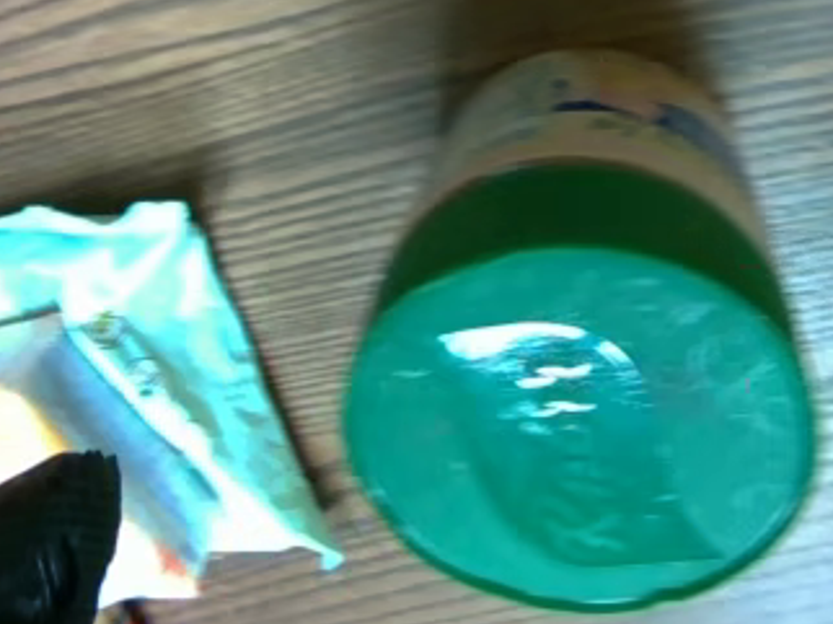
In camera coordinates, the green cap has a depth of eleven centimetres.
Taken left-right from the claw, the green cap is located one centimetre to the right.
